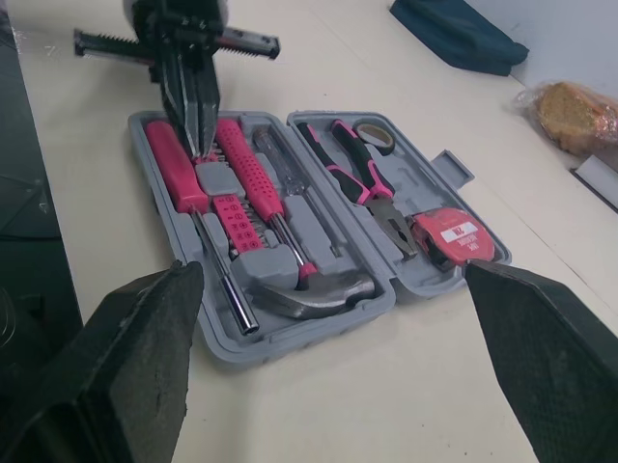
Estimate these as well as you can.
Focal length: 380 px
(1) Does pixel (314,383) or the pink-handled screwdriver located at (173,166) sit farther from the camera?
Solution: pink-handled screwdriver located at (173,166)
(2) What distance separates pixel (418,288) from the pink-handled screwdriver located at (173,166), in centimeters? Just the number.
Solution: 18
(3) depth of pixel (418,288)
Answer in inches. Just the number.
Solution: 10
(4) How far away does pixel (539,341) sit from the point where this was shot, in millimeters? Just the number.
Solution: 69
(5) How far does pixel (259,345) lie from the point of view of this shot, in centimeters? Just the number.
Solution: 20
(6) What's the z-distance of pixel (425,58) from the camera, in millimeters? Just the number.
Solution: 671
